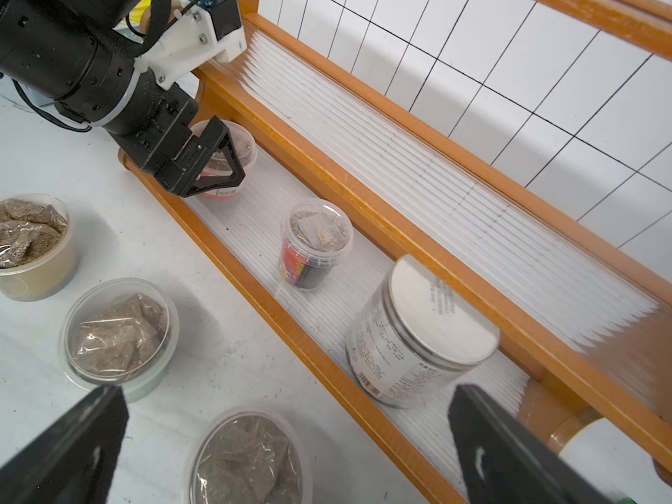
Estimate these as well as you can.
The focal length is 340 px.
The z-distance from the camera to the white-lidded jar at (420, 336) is 22.8 cm.
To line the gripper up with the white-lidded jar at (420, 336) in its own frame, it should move 8.6 cm right and 8.6 cm down.
